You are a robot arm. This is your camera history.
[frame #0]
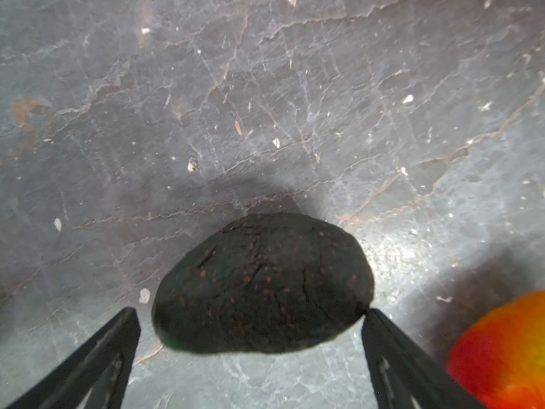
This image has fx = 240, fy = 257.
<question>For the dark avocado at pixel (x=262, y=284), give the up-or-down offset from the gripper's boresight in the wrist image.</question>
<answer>2.0cm up</answer>
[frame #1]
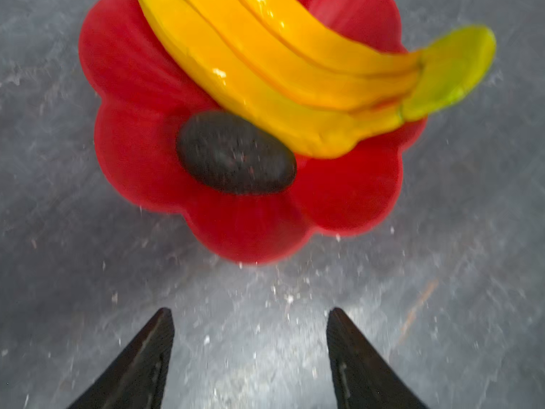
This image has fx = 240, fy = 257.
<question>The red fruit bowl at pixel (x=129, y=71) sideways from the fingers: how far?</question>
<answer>8.2cm to the left</answer>
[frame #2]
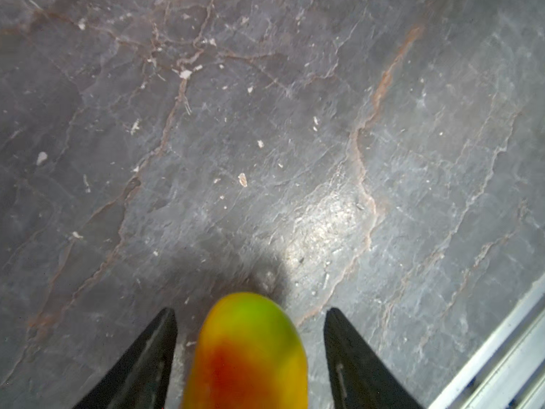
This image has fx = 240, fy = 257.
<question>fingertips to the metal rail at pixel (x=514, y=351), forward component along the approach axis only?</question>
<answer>About 2.7cm</answer>
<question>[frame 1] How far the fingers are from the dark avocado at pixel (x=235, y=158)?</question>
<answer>About 9.1cm</answer>
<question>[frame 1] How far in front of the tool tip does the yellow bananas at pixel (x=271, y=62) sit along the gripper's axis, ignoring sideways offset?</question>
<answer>About 14.9cm</answer>
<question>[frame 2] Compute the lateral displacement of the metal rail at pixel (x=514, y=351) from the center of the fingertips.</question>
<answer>16.5cm to the right</answer>
